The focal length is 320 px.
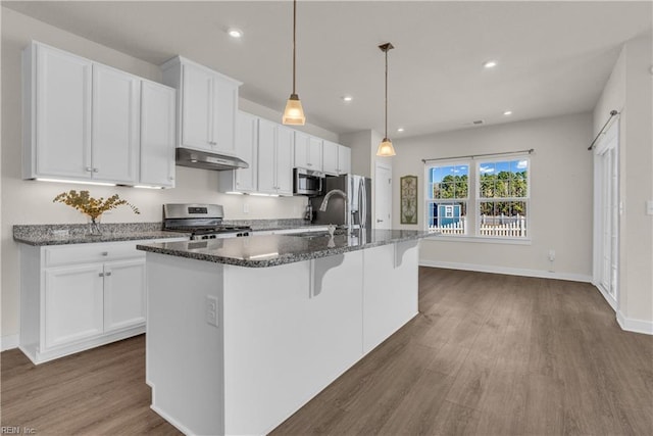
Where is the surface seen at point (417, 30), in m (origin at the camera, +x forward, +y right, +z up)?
(2.87, 0.81, 1.66)

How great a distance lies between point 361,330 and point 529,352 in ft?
4.50

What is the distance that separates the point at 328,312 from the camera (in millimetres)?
2035

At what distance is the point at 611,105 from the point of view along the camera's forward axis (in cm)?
373

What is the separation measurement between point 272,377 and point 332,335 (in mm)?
544

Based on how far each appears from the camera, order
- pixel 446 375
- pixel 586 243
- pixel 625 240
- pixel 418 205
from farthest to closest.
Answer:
pixel 418 205 → pixel 586 243 → pixel 625 240 → pixel 446 375

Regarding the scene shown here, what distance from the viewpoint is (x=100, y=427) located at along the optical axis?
1.65m

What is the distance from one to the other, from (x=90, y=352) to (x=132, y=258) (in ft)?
2.51

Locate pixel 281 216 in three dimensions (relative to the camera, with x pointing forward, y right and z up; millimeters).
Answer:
(5254, -735, 17)

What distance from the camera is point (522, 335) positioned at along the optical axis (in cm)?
294

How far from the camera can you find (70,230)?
2.86m

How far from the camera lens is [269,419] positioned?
1625mm

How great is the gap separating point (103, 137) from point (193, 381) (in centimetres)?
237

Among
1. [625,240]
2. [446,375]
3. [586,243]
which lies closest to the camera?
[446,375]

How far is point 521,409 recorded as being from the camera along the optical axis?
5.98 ft

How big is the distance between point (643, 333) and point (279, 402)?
3.42m

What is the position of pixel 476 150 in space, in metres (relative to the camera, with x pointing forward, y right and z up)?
(6.13, 2.84, 1.27)

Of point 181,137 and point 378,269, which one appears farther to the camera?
point 181,137

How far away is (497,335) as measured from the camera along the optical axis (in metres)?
2.94

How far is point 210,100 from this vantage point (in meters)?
3.63

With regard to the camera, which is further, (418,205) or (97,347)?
(418,205)

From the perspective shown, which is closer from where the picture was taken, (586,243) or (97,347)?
(97,347)

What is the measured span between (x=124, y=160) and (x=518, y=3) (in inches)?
140
